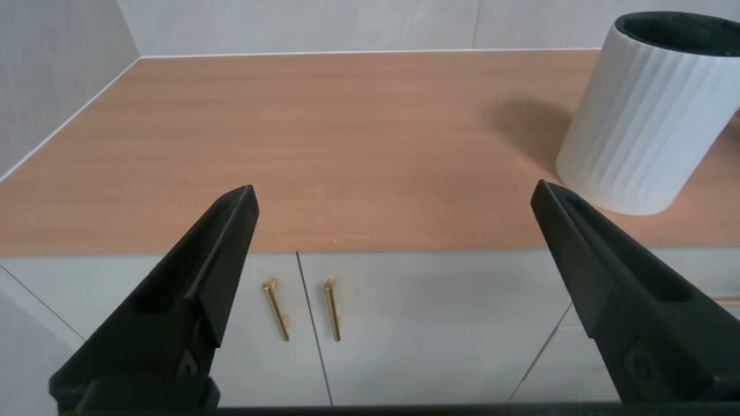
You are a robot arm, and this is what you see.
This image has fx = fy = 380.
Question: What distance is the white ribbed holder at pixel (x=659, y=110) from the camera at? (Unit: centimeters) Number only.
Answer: 38.2

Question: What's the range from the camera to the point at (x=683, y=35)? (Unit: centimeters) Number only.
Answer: 39.5

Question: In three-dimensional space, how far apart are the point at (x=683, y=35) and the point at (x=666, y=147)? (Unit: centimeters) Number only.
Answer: 11.9

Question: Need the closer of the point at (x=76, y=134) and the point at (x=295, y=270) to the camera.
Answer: point at (x=295, y=270)

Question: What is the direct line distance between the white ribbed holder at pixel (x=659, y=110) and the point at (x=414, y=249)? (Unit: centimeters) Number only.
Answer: 29.2

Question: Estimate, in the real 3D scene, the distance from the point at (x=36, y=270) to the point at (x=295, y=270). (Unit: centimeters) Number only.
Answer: 34.7

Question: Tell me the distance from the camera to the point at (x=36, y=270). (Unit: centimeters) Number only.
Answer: 50.2

